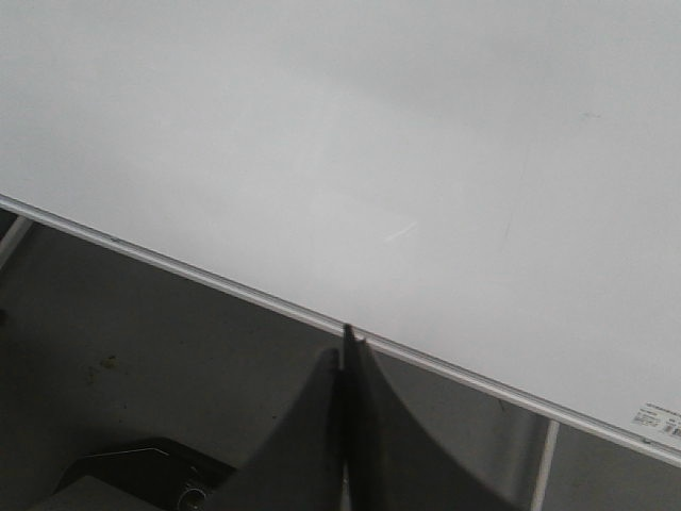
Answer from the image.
Operator: Depth reading at the dark floor at <128, 352>? [mm] Use a full sentence.
Robot: The distance from the camera to the dark floor at <128, 352> is 1179 millimeters.
Operator: Give the depth of point <490, 104> relative to the camera. [mm] Use a full sentence.
Robot: Relative to the camera, point <490, 104> sits at a depth of 345 millimeters.
Operator: farther from camera: point <170, 126> than point <46, 468>? Answer yes or no.
Robot: no
Operator: Work out how far the small printed label at <658, 418> is from the camera's viewpoint. [mm] Use a full sentence.
Robot: The estimated depth of the small printed label at <658, 418> from the camera is 428 millimeters.
Operator: How far into the scene is point <51, 135>, counting from the camera? [mm] Use a full sentence.
Robot: The estimated depth of point <51, 135> from the camera is 481 millimeters.
